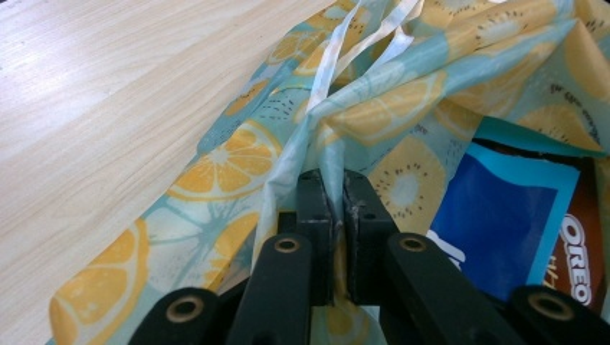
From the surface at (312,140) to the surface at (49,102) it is 19.8 centimeters.
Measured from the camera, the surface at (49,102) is 20.3 centimeters away.
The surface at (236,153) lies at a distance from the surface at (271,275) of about 6.8 centimeters.
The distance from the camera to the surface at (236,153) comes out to 12.0 centimeters.
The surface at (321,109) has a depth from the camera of 10.5 centimeters.
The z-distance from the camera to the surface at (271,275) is 6.2 centimeters.
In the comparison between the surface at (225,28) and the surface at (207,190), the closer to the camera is the surface at (207,190).
